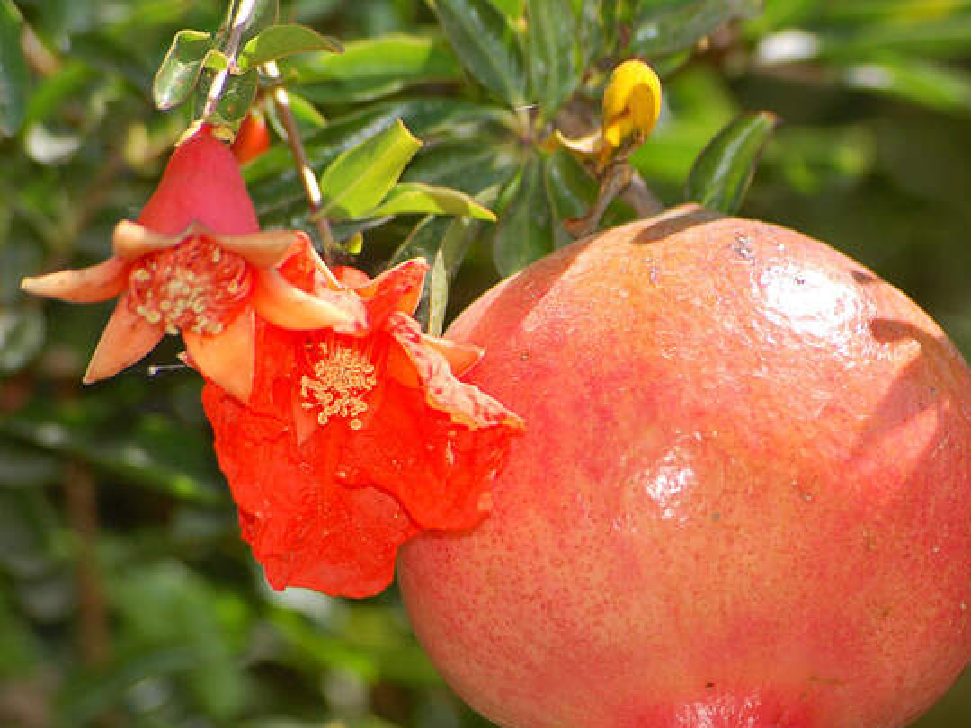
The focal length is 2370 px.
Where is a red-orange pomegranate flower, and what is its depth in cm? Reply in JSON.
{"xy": [355, 437], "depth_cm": 32.1}
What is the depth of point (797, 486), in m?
0.30
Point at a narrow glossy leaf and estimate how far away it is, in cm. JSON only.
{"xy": [959, 92], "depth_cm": 45.4}
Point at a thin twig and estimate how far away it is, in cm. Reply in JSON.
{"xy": [301, 159], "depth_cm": 33.2}
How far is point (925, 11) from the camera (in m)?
0.48
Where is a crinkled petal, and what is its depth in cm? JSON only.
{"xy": [304, 506], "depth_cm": 32.0}
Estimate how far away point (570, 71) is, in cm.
35.6
